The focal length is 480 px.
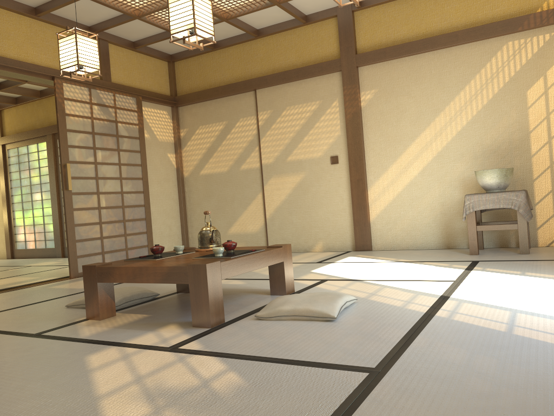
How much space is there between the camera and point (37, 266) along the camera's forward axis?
7.26 meters

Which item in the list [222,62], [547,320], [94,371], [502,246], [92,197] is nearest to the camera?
[94,371]

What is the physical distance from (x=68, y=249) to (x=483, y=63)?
4.98 meters

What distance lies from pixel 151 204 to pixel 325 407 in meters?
5.56

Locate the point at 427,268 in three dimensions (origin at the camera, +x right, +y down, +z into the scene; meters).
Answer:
(1.28, 0.51, 4.08)

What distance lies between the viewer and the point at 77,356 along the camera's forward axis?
2.27m

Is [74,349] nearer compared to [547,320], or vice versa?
[547,320]

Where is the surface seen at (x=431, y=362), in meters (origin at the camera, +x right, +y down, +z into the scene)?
(0.58, 0.58, 1.82)

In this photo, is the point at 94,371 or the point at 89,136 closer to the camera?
the point at 94,371

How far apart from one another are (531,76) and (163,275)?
429 centimetres

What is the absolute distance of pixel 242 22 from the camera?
19.9ft

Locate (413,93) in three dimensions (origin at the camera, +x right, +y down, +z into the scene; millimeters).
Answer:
(1570, -1315, 5515)

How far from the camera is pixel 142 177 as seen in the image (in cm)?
641

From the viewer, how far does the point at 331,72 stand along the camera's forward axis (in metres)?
5.97

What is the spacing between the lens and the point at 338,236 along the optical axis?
6044mm

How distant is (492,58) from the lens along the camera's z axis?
510 centimetres

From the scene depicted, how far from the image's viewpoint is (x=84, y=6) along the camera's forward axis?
530 centimetres

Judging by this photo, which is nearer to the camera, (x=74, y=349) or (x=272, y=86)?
(x=74, y=349)

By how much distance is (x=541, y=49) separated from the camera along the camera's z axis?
488 cm

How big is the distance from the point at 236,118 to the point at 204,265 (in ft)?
14.6

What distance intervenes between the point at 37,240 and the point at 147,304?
6.62m

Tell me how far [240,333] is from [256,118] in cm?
454

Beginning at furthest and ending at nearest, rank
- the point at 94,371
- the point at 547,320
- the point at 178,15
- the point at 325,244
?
the point at 325,244 → the point at 178,15 → the point at 547,320 → the point at 94,371
